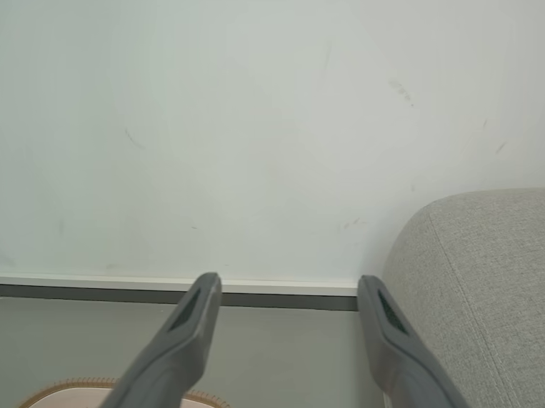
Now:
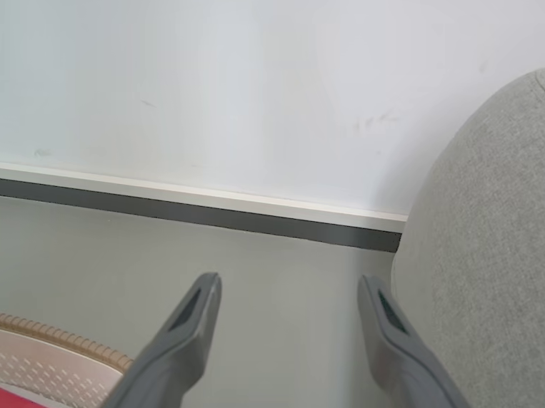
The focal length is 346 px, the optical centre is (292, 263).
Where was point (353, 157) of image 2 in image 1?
[336, 248]
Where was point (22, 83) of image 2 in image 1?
[102, 222]
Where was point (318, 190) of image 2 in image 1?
[314, 272]
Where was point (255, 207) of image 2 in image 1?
[270, 289]
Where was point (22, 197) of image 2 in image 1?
[91, 300]
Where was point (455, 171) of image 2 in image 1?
[390, 264]
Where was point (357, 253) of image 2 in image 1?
[351, 315]
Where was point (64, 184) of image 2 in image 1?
[126, 287]
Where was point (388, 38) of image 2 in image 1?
[347, 178]
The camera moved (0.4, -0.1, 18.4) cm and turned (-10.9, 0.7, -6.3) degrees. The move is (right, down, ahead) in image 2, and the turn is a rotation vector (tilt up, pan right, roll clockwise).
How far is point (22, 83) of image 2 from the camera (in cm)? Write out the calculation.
Match in image 1: (102, 222)
Lens distortion: too large to triangulate
Estimated depth ≈ 44.8 cm
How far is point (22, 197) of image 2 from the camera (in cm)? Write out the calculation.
Match in image 1: (91, 300)
Lens distortion: too large to triangulate
Estimated depth ≈ 58.2 cm
